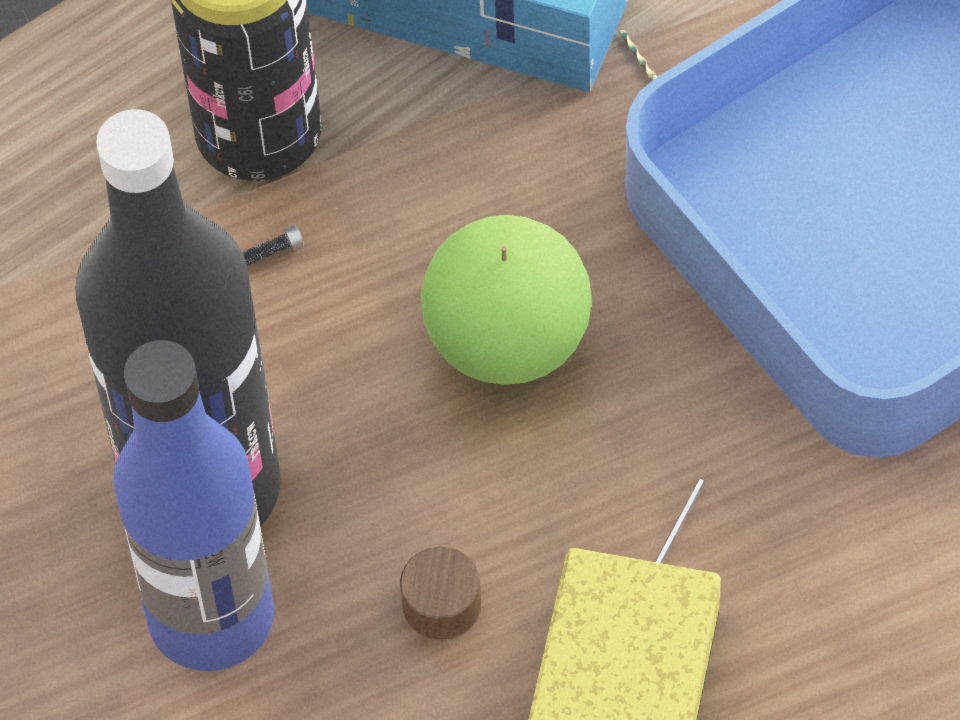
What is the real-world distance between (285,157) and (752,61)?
0.238 meters

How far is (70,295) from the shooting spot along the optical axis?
188.0 centimetres

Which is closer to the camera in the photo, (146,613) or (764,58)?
(146,613)

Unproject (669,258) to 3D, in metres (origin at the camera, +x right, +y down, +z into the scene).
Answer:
(0.093, -0.050, 1.878)

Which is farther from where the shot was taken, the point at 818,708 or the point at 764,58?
the point at 764,58

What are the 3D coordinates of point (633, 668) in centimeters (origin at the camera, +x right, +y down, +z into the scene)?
(7.0, 14.0, 172.9)

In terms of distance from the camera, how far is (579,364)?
185.2 centimetres

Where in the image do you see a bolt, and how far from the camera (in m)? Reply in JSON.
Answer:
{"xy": [275, 245], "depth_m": 1.880}

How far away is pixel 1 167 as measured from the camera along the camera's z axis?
1919 millimetres

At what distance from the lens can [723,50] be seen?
1874 millimetres

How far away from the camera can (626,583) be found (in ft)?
5.744

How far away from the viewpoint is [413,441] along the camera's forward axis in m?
1.833

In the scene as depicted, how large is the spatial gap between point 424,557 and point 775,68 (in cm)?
33.2

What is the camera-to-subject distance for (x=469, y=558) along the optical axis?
5.822 feet

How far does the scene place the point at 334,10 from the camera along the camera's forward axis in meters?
1.948

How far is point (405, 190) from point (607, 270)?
0.111 metres

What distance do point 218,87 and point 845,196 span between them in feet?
1.040

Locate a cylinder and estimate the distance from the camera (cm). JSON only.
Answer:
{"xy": [440, 593], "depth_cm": 176.5}

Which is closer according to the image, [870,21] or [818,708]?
[818,708]
